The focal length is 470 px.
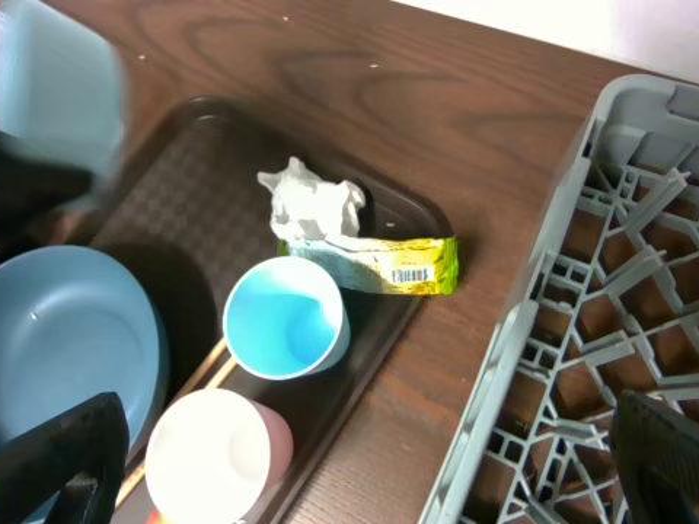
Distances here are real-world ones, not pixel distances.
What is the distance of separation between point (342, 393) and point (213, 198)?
0.211 m

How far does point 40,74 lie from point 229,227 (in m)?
0.210

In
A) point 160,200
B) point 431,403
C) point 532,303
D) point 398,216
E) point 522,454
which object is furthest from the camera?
point 160,200

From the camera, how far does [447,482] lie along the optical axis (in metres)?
0.266

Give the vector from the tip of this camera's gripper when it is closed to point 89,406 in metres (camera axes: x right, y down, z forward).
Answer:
(-0.050, -0.009, -0.009)

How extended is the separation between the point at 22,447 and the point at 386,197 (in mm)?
348

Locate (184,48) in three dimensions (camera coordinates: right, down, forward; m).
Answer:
(-0.172, -0.223, 0.499)

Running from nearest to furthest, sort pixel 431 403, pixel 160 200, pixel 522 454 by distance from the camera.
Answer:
pixel 522 454 < pixel 431 403 < pixel 160 200

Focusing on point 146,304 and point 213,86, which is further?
point 213,86

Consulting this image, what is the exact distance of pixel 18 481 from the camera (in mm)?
68

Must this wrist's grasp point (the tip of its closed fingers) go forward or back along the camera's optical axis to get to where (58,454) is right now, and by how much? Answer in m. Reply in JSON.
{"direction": "back", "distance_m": 0.019}

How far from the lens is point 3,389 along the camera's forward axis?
40.9cm

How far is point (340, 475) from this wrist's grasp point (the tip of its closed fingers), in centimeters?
27.3

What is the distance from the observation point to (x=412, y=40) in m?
0.449

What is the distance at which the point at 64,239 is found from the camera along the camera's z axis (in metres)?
0.450

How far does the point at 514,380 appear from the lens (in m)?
0.333

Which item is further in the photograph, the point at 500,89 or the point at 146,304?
the point at 500,89

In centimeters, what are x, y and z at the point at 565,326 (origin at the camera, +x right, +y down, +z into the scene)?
(15.6, 4.7, 33.3)

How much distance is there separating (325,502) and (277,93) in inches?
14.14

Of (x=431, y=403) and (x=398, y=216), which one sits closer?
(x=431, y=403)

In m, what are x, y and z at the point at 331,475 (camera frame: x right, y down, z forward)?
(-0.013, 0.154, 0.342)

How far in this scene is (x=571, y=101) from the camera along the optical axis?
1.309ft

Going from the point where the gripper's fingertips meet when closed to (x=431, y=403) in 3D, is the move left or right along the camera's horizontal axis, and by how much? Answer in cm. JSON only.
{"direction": "right", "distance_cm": 5.6}

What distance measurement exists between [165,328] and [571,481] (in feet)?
1.076

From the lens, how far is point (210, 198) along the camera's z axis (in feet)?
1.424

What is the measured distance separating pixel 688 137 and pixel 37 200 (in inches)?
15.22

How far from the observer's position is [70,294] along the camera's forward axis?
415 millimetres
